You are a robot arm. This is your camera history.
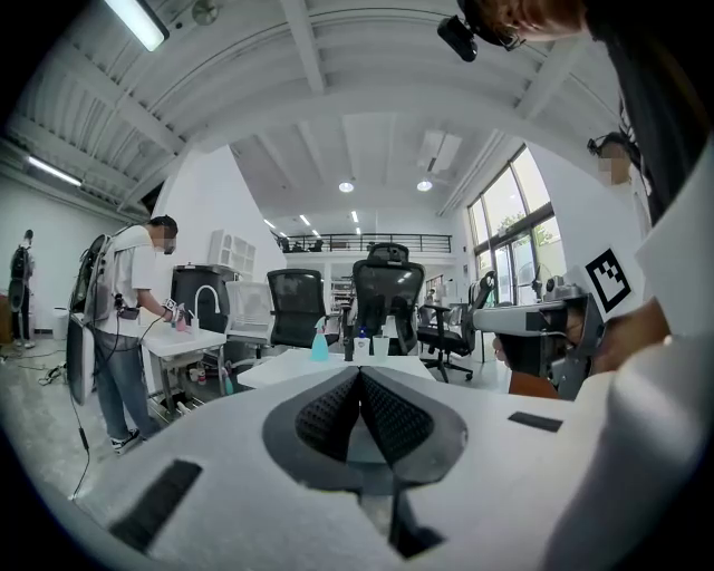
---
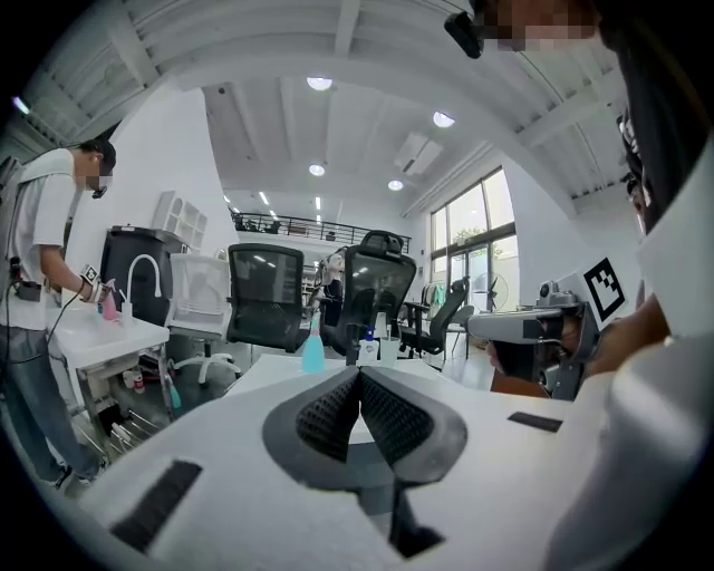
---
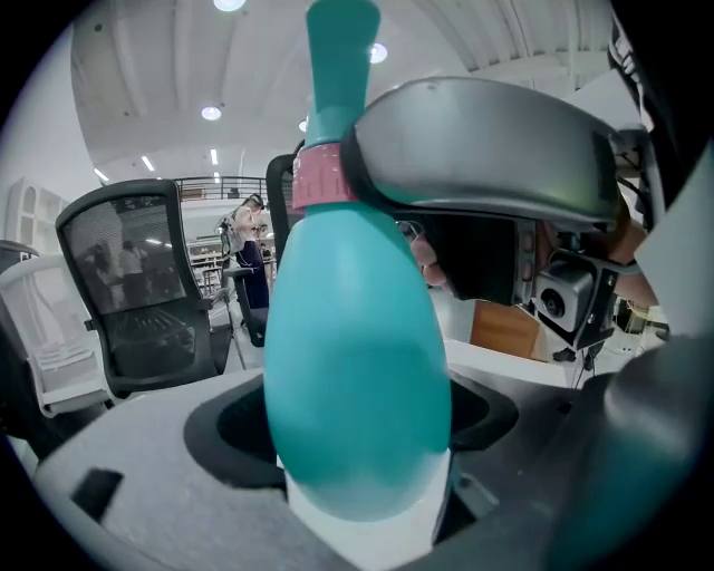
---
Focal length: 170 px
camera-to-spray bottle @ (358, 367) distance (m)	0.05
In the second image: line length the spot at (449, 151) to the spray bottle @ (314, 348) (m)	6.09
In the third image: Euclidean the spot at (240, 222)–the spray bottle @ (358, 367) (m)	1.91
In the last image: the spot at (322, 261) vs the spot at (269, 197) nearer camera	spot at (322, 261)
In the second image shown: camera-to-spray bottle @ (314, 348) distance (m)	0.56
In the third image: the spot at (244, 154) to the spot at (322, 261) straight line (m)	6.61
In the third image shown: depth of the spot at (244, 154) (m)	3.90
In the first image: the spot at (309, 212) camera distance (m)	6.29
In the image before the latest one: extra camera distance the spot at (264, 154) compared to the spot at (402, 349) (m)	2.72
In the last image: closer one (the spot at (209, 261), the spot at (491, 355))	spot at (491, 355)
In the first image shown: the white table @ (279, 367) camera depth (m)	0.62
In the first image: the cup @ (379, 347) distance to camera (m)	0.76
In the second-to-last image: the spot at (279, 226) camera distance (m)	5.85
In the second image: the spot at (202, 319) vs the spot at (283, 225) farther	spot at (283, 225)
